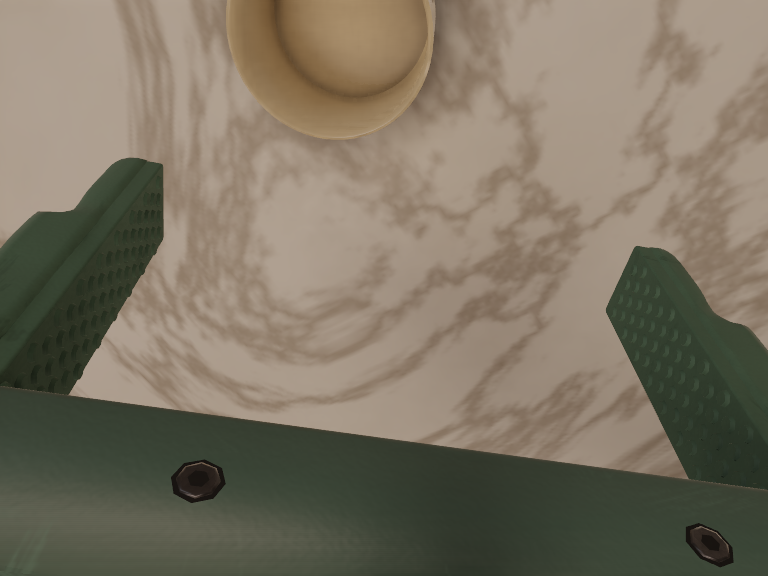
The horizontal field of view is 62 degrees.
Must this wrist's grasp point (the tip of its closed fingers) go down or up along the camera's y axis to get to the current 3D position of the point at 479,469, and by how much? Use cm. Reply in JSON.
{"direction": "down", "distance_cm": 3.0}

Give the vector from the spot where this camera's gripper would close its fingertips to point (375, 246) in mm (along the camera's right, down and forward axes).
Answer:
(-9, -17, 272)

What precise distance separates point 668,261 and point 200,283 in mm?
378

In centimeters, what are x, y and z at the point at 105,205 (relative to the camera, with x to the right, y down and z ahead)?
(-5.3, -1.6, 12.1)

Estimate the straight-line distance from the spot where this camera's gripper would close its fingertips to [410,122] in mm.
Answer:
239

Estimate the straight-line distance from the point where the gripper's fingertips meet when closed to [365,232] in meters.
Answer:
0.269

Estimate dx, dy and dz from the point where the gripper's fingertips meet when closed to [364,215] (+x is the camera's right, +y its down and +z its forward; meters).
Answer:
(-0.016, -0.036, 0.261)

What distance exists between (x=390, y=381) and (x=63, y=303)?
397 millimetres

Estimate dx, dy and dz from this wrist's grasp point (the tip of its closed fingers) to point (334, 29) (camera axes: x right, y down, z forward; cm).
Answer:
(-3.1, -13.0, 19.3)

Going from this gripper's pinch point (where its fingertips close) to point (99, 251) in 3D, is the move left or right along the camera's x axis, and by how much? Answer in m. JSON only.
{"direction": "left", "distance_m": 0.053}

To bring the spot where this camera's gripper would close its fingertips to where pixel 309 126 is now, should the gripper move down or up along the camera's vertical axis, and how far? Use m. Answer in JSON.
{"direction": "up", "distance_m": 0.072}

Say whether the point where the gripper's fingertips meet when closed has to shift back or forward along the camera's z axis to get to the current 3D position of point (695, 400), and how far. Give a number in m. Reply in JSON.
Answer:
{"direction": "back", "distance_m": 0.034}

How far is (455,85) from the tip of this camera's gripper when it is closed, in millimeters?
234

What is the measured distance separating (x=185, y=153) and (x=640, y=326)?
0.341m

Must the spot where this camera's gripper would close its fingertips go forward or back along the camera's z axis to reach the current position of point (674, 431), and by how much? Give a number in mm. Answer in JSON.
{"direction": "back", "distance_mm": 28}

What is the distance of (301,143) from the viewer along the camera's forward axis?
394 millimetres

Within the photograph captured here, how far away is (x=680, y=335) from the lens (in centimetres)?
12.7

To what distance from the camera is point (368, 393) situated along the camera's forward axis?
496 mm

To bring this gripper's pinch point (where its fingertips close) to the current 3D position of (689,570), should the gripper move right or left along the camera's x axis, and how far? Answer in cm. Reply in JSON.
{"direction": "right", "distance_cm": 2.5}

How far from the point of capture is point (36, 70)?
398 millimetres
